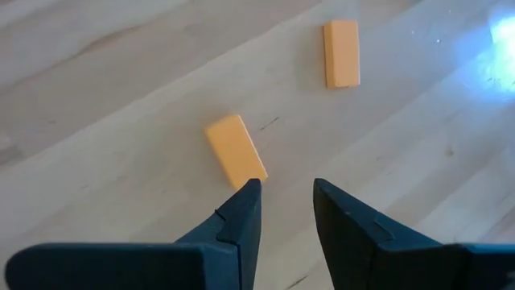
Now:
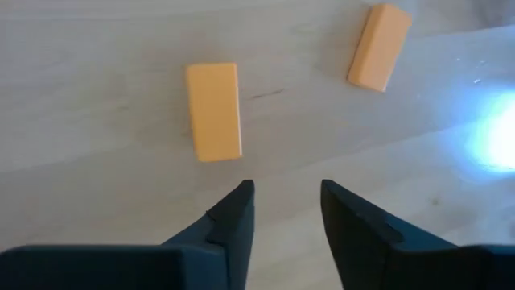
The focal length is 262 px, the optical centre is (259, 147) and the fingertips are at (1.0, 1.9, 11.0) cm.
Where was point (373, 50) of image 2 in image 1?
[337, 57]
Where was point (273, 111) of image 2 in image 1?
[279, 134]
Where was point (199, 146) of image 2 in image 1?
[233, 180]
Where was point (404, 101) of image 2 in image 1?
[381, 82]
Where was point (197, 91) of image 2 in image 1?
[219, 144]
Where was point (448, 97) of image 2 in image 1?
[417, 63]
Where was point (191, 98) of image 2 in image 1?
[217, 151]
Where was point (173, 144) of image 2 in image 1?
[215, 187]
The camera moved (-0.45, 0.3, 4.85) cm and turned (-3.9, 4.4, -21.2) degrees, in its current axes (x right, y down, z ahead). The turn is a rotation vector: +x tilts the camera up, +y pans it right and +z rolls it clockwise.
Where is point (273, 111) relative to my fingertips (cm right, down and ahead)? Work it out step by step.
Match in image 1: (279, 134)
Lens distortion: small
With the camera's turn undone = (279, 134) rotated by (3.9, -4.4, 21.2) degrees = (266, 121)
Disparity in y = 121 − 111 = 10 px
Pixels from centre = 121 − 147 = -26 px
Depth = (focal length × move down − pixels from centre × move ahead) ÷ disparity = (262 × 0.3 − (-26) × 4.85) ÷ 10 = (78.6 − (-126.1)) ÷ 10 = 204.7 ÷ 10 = 20.5 cm
Right of the camera = (x − centre x) × depth ÷ focal length = (273 − 259) × 20.5 ÷ 262 = 1.1 cm
Down from the camera = (y − centre y) × depth ÷ focal length = (111 − 147) × 20.5 ÷ 262 = -2.8 cm
Offset = (right, down, depth) − fingertips = (1.1, -2.8, 20.5) − (1.0, 1.9, 11.0) = (0.1, -4.7, 9.5) cm
Would closing now pinch that exact spot? no
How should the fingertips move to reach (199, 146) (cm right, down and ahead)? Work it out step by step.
Match in image 1: (233, 180)
Lens distortion: small
With the camera's turn undone = (233, 180) rotated by (3.9, -4.4, 21.2) degrees = (206, 147)
Disparity in x = 206 − 199 = 7 px, too small to triangulate
Depth ≈ 16.5 cm
Right of the camera = (x − centre x) × depth ÷ focal length = (199 − 259) × 16.5 ÷ 262 = -3.8 cm
Down from the camera = (y − centre y) × depth ÷ focal length = (146 − 147) × 16.5 ÷ 262 = -0.1 cm
Offset = (right, down, depth) − fingertips = (-3.8, -0.1, 16.5) − (1.0, 1.9, 11.0) = (-4.8, -2.0, 5.5) cm
Would closing now pinch that exact spot? no
